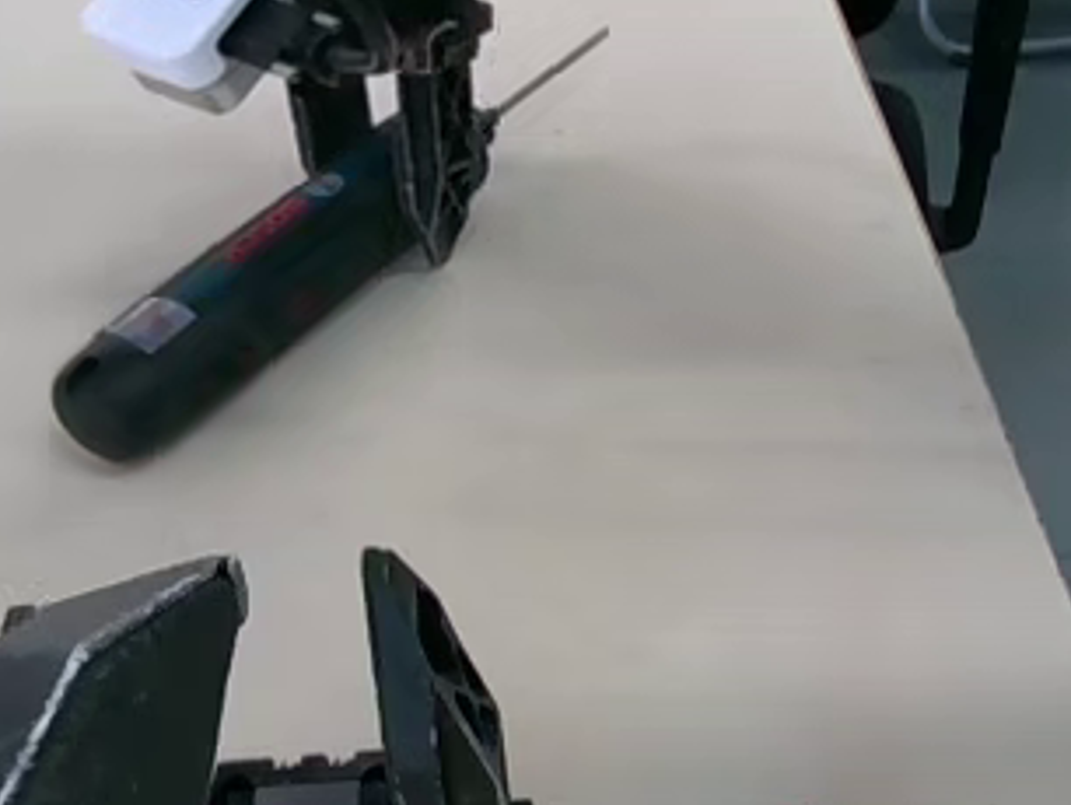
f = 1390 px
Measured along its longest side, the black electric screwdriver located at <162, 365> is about 5 in.
